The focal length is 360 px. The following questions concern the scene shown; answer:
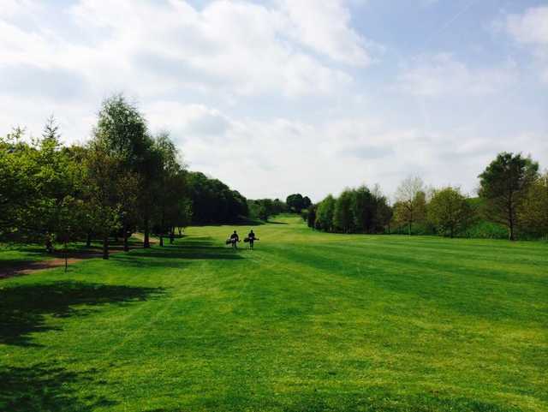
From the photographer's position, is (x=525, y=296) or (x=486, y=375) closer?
(x=486, y=375)

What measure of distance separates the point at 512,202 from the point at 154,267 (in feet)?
207

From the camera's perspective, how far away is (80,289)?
20.1 meters

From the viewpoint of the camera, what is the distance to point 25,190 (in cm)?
1839

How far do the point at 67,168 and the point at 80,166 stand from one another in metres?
6.19

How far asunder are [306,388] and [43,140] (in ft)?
82.0

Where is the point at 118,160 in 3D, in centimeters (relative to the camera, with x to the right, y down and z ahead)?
(-1589, -464, 3669)

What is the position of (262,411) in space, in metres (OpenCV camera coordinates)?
(-0.23, 4.04, 7.05)

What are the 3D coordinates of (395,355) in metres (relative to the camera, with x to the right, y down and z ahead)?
(3.42, 4.23, 10.13)

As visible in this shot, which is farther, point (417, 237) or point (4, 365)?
point (417, 237)

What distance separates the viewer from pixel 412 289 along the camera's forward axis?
1881 cm

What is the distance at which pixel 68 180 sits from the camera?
23969 mm

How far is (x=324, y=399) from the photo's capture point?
297 inches

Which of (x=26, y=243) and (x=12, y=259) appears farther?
(x=12, y=259)

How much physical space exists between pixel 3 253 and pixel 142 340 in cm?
3283

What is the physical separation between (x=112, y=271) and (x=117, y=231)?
25598 millimetres

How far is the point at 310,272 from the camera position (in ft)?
81.9

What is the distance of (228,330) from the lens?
1250cm

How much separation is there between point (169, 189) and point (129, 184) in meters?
12.1

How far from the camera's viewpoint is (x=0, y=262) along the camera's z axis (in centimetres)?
2998

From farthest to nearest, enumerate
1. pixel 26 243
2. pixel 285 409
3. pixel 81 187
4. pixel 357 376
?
pixel 81 187 → pixel 26 243 → pixel 357 376 → pixel 285 409

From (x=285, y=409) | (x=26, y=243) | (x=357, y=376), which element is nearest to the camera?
(x=285, y=409)

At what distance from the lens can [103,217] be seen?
1213 inches
